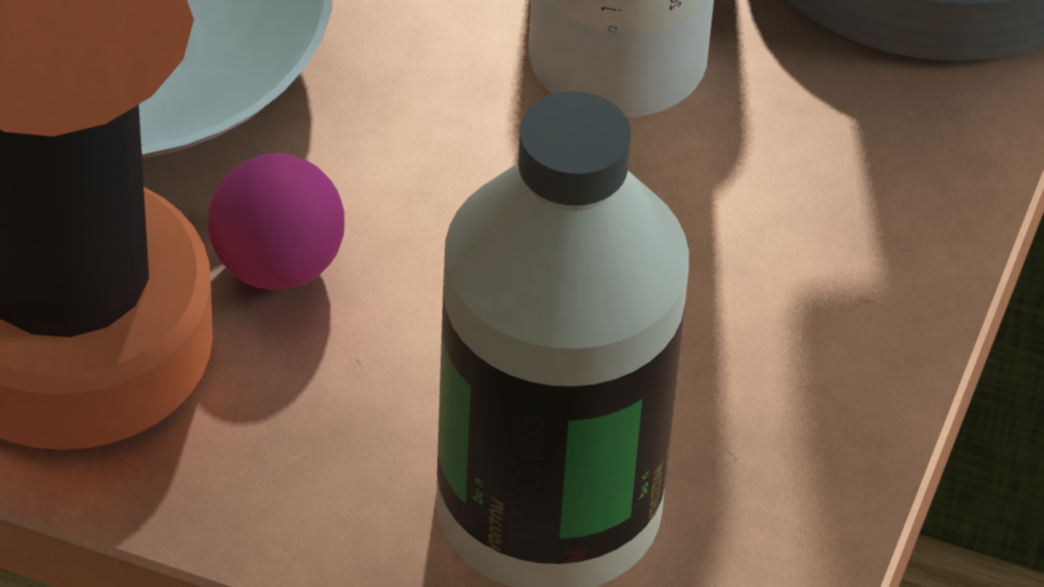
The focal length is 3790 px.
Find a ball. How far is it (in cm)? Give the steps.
Pixel: (276, 221)
Endpoints: (208, 221), (344, 221)
Span in the image = 344 - 208 = 136 px
Physical span: about 4.2 cm
Distance = focal length * physical span / span in the image = 3790 * 4.2 / 136 = 117.0 cm
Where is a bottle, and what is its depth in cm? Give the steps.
Pixel: (559, 355)
Endpoints: (441, 334), (680, 344)
Span in the image = sqrt((680 - 441)^2 + (344 - 334)^2) = 239 px
Physical span: about 6.7 cm
Distance = focal length * physical span / span in the image = 3790 * 6.7 / 239 = 106.2 cm
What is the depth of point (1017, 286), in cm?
208.0
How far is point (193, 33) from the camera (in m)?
1.261
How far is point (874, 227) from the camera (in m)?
1.222
